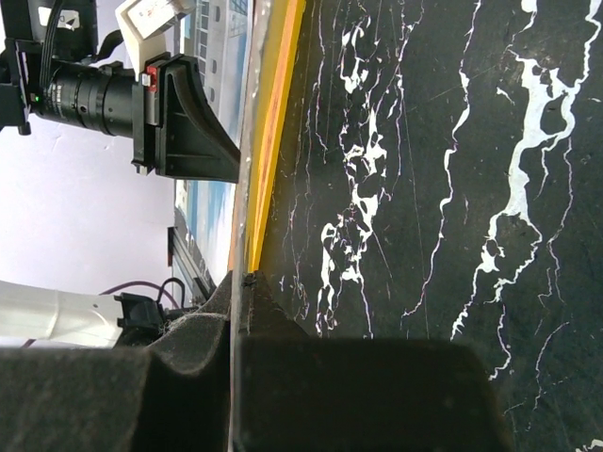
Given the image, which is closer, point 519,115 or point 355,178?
point 519,115

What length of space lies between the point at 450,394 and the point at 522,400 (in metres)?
0.181

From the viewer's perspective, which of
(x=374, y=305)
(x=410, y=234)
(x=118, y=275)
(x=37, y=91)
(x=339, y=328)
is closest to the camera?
(x=410, y=234)

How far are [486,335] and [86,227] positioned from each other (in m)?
0.777

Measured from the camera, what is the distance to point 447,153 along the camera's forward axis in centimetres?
20.8

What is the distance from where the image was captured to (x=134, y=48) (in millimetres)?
302

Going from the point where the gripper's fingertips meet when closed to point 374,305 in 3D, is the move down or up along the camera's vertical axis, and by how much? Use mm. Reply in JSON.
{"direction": "down", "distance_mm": 32}

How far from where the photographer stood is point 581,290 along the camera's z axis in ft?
0.519

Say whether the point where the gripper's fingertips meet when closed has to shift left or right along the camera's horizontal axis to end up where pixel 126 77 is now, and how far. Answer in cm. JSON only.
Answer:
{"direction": "left", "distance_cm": 12.8}

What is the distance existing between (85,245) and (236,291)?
79.1 cm

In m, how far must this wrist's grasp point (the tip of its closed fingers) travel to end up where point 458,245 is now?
0.113

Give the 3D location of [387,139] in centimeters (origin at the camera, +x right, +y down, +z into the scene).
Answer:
(5.0, -5.1, 24.5)

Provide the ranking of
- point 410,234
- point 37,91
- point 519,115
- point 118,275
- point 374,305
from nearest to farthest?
1. point 519,115
2. point 410,234
3. point 374,305
4. point 37,91
5. point 118,275

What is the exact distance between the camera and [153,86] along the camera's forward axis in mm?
317

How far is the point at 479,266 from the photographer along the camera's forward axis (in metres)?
0.196

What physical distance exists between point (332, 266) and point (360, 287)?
0.035 meters

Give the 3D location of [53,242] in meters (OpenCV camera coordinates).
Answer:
(-0.486, 0.032, 0.756)

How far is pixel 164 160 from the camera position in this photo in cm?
35.9

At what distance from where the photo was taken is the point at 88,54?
336mm

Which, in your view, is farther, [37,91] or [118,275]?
[118,275]

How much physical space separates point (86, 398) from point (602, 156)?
0.174 metres

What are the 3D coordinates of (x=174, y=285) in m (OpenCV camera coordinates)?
(-0.278, 0.131, 0.871)

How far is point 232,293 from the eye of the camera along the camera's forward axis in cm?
11.4

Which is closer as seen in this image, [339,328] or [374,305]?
[374,305]

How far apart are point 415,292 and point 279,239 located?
17.7cm

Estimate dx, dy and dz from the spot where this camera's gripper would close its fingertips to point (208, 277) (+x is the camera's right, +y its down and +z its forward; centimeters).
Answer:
(-12.3, 6.0, 47.3)

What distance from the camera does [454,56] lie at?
20.0 cm
